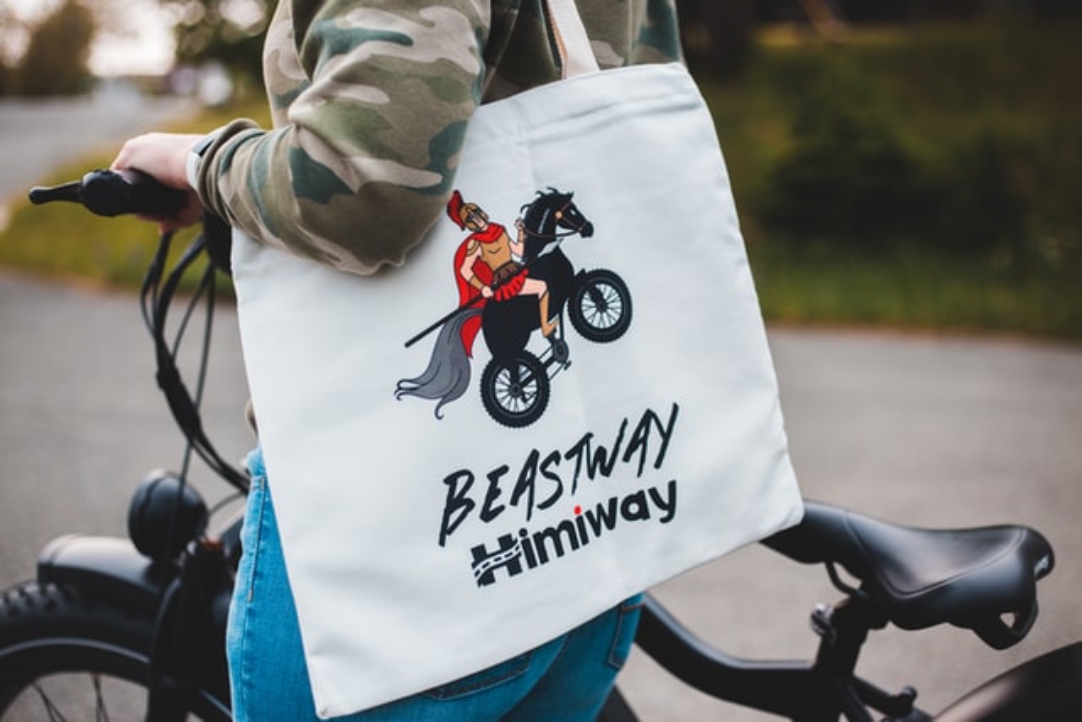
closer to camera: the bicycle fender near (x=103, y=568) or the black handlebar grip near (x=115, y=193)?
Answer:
The black handlebar grip is the nearer one.
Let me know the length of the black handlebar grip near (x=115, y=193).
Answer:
around 0.13 meters
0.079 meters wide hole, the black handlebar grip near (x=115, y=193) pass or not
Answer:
yes
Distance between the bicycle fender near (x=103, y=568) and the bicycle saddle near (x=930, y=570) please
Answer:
About 0.82 meters, straight-line.
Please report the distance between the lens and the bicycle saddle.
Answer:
1.53 meters, roughly.
